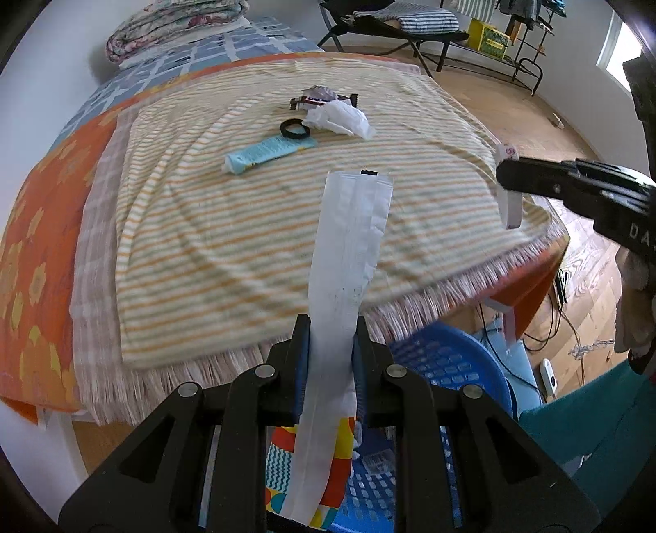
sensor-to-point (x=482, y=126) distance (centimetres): 35.1
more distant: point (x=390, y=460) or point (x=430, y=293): point (x=390, y=460)
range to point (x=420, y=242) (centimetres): 21.1
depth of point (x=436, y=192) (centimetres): 24.2
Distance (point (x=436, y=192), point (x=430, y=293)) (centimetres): 11.2
